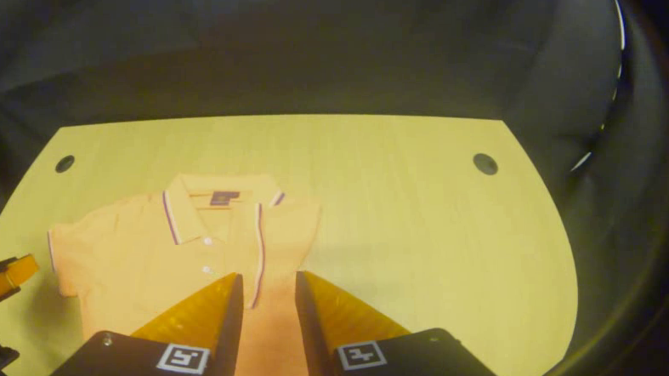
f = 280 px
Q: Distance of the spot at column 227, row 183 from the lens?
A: 394 mm
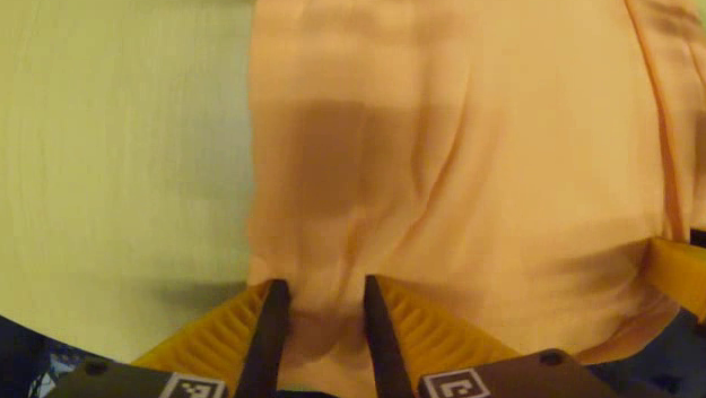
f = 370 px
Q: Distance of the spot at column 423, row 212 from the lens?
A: 136 mm
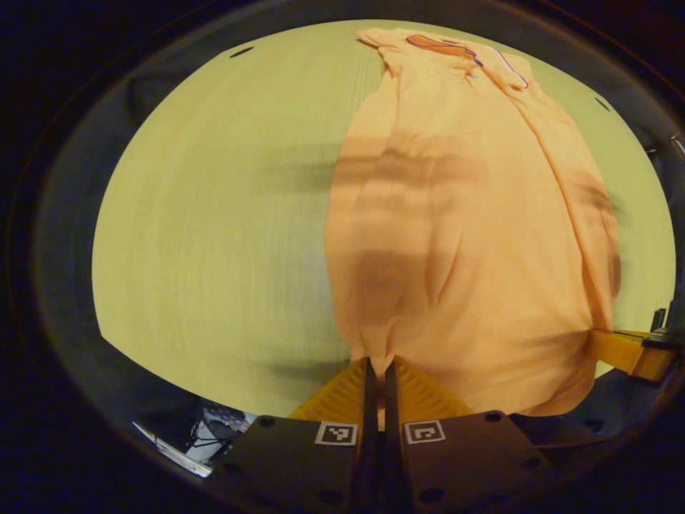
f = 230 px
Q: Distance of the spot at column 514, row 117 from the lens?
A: 128 mm
